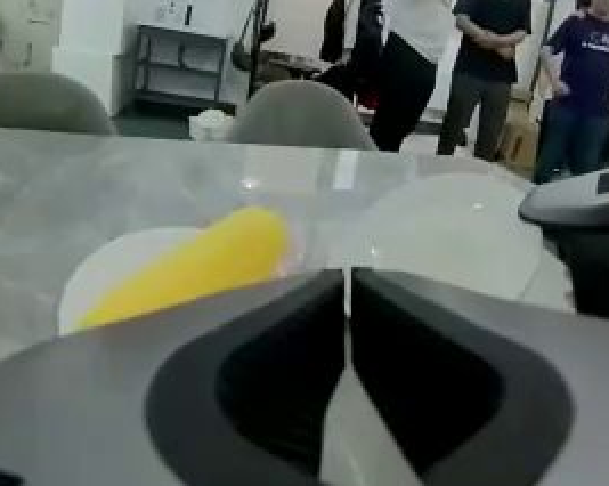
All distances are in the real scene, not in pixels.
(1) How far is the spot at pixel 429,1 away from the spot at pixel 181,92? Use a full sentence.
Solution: The real-world distance between the spot at pixel 429,1 and the spot at pixel 181,92 is approximately 2.20 meters.
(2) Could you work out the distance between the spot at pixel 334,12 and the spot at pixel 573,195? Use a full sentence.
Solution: Measured in 3D, the distance from the spot at pixel 334,12 to the spot at pixel 573,195 is 2.91 meters.
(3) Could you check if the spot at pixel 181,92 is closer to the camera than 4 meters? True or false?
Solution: true
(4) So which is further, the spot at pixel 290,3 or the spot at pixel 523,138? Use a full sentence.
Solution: Given the spot at pixel 290,3 and the spot at pixel 523,138, the farther one from the lens is the spot at pixel 523,138.
